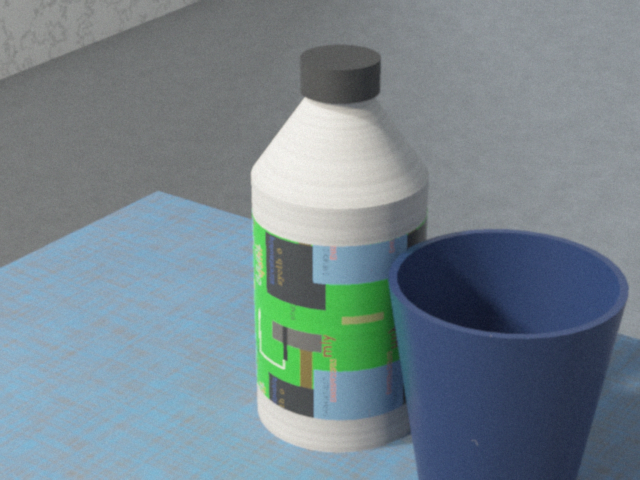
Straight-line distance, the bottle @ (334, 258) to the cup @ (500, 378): 81 mm.
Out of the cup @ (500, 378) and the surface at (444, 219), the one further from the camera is the surface at (444, 219).
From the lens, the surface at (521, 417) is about 476 mm away.
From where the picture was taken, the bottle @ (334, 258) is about 510 mm away.
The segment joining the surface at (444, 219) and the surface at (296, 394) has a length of 2392 mm.
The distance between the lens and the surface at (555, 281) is 528 mm.
